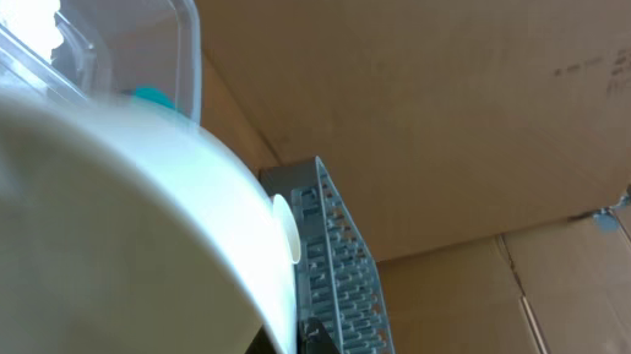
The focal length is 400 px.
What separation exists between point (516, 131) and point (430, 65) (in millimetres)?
293

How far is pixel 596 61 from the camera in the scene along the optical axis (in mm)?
717

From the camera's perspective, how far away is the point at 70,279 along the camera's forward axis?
128mm

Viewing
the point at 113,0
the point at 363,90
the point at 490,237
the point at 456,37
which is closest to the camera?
the point at 113,0

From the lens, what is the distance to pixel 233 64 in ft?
2.066

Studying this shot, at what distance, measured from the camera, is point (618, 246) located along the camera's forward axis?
1155mm

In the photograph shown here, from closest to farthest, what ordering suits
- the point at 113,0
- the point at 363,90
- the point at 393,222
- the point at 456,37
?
the point at 113,0
the point at 456,37
the point at 363,90
the point at 393,222

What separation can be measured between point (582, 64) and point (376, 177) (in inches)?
16.77

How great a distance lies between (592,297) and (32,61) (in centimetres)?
132.2

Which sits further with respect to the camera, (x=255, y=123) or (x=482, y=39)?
(x=255, y=123)

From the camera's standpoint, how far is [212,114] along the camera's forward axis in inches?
22.07

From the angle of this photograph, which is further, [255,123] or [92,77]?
[255,123]

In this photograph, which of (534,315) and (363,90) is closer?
(363,90)

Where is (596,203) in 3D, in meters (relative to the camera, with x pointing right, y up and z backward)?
(0.782, -0.077, -1.145)

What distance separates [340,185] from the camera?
923 mm

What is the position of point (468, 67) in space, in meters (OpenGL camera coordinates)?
(0.257, 0.183, -0.692)

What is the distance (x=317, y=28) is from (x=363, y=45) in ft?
0.259

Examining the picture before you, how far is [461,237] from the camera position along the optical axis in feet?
3.969

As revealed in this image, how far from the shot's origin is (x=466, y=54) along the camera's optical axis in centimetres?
66.8

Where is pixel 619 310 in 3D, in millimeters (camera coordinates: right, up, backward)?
(793, -350, -1063)

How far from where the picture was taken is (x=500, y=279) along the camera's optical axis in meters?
1.185

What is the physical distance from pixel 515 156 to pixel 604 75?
228 millimetres

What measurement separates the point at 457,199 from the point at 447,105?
34.9 cm
